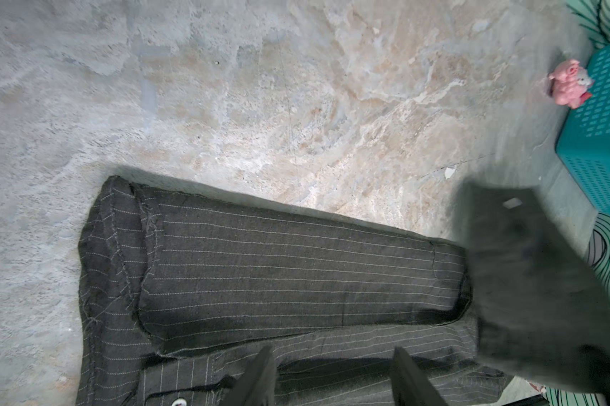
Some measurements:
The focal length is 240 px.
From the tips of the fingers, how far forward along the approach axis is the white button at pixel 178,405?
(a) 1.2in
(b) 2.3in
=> b
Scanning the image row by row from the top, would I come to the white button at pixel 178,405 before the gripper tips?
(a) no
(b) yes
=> a
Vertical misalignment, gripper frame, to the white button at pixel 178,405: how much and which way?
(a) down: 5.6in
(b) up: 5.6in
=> a
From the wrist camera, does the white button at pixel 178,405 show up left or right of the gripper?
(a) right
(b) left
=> b
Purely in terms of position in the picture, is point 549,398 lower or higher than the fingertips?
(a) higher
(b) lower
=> b
